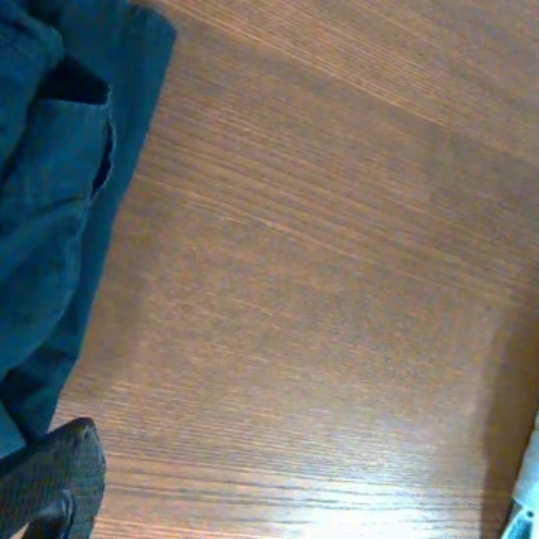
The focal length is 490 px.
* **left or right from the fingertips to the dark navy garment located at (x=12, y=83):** left
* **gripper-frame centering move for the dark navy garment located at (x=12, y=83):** left 12 centimeters, up 6 centimeters
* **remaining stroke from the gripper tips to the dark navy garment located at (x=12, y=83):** 12 centimeters
